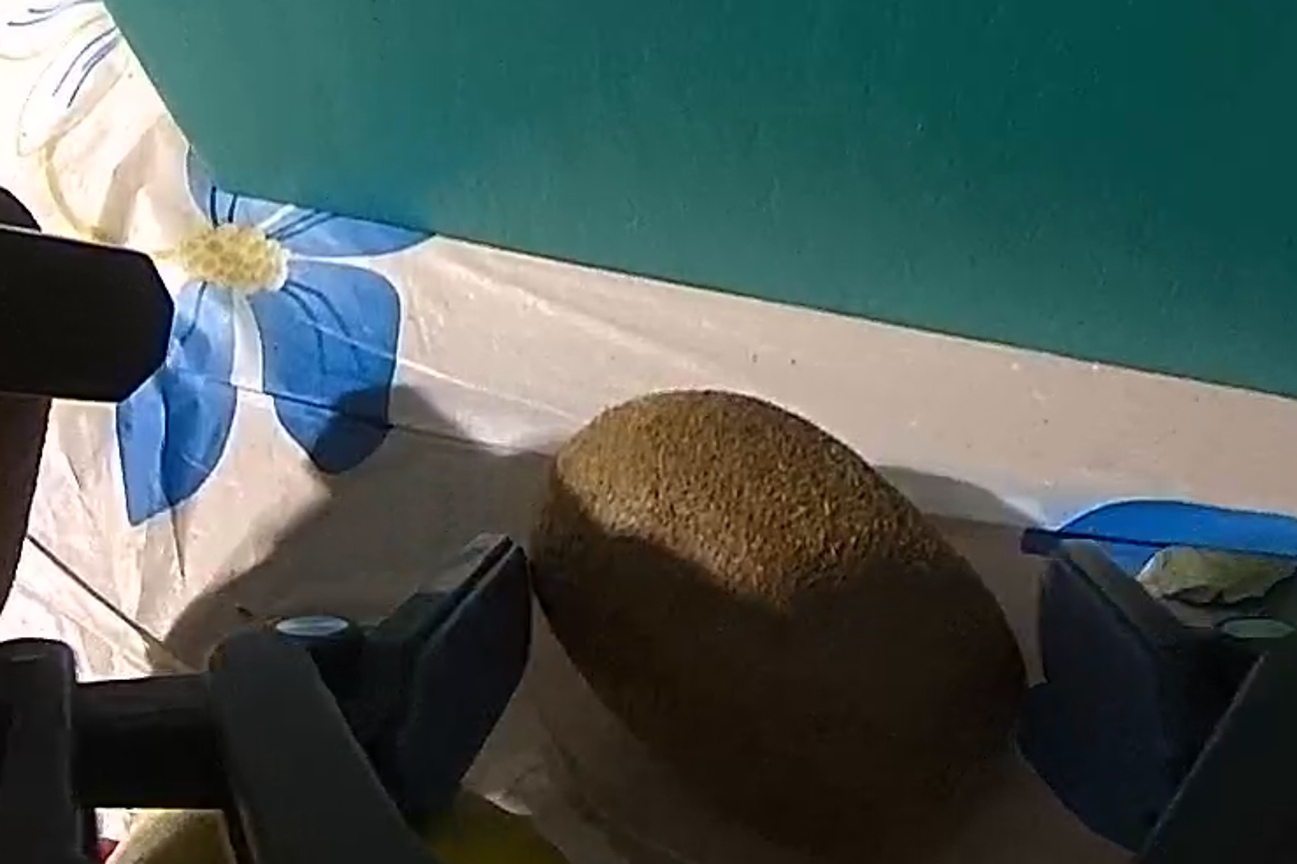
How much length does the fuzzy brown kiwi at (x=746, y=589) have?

5.7 centimetres.

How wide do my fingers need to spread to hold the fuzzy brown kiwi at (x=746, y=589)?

3.7 centimetres.

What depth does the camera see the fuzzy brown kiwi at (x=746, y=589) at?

12.5 centimetres.

